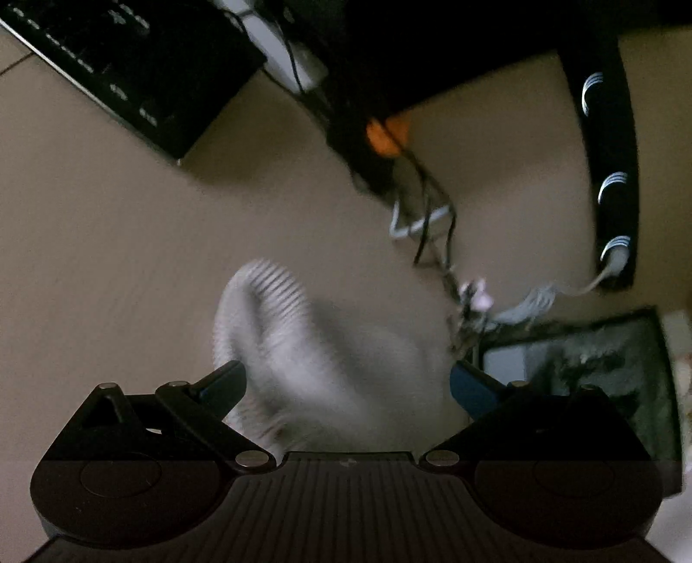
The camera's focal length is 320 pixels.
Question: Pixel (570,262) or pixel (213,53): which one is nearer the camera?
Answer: Pixel (213,53)

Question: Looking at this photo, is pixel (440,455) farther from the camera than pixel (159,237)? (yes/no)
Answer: No

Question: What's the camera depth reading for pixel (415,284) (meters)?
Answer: 0.463m

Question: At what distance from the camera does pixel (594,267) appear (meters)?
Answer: 0.468m

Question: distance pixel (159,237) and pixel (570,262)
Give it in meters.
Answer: 0.600m

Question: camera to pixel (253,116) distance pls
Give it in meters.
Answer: 0.250m

